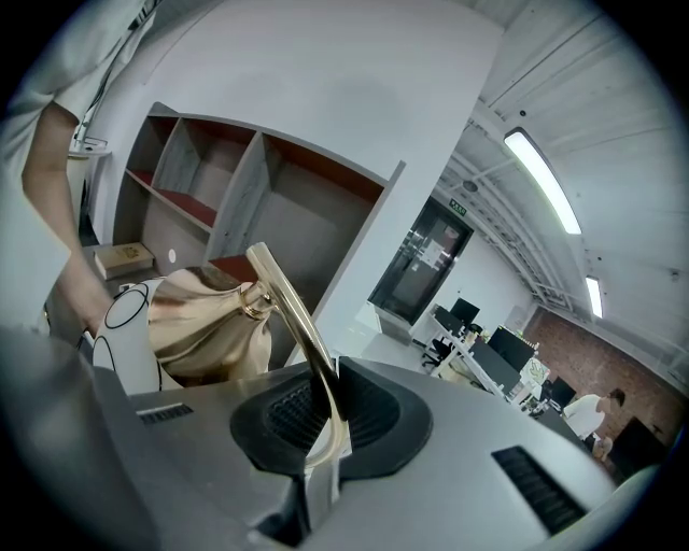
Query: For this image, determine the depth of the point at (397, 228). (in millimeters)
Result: 366 mm
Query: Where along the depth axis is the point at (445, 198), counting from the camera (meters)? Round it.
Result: 2.58 m
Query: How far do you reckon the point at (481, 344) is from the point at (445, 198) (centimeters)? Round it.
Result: 252 cm
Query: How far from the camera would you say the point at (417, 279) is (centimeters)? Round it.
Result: 314 cm
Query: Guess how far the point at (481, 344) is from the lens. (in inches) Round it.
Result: 61 in
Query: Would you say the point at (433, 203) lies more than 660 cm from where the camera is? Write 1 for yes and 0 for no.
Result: 0
